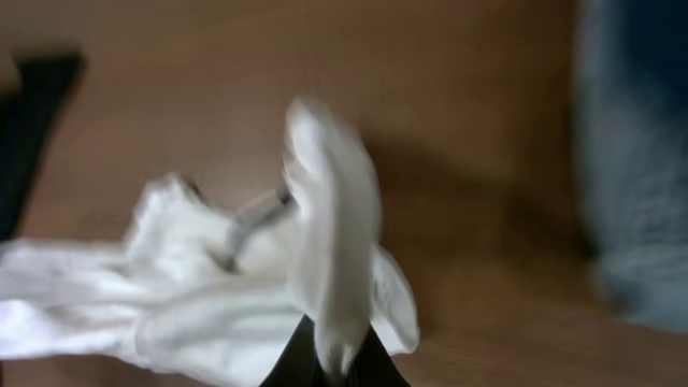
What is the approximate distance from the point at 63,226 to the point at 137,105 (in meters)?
0.20

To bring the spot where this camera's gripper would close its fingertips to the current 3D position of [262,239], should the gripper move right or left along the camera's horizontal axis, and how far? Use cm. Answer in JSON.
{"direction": "left", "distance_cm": 7.4}

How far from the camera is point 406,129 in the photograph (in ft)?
0.98

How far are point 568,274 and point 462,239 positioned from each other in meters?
0.07

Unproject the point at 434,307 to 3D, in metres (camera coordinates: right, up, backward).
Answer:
(0.068, -0.084, -0.253)

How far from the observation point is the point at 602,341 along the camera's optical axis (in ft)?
0.68

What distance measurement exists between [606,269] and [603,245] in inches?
0.47

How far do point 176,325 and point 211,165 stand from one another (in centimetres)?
16.9

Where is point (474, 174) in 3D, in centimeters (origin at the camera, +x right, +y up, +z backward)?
(10.2, 1.3, -26.5)

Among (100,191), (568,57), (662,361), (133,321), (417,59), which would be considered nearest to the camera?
(662,361)

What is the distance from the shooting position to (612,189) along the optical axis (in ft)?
0.55

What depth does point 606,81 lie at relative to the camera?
0.18 meters

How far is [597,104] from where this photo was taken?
0.19m

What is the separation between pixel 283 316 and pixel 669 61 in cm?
29.1

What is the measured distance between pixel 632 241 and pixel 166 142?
0.46m

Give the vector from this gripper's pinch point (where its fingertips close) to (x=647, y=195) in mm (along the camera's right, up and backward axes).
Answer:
(138, 34, -61)

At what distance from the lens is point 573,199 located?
233 millimetres

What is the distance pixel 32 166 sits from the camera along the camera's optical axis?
0.57 meters

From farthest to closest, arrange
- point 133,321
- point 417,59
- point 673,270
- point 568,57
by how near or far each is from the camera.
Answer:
point 133,321 → point 417,59 → point 568,57 → point 673,270

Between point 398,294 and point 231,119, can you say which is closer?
point 398,294

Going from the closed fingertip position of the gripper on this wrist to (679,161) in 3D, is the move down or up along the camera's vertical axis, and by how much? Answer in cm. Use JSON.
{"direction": "up", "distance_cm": 4.8}

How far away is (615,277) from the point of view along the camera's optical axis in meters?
0.15

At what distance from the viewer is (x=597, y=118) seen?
18.8 centimetres

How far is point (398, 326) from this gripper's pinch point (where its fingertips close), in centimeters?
17.6

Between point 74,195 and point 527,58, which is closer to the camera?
point 527,58

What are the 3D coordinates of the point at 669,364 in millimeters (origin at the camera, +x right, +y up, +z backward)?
(183, -96, -193)

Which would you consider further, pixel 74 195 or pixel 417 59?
pixel 74 195
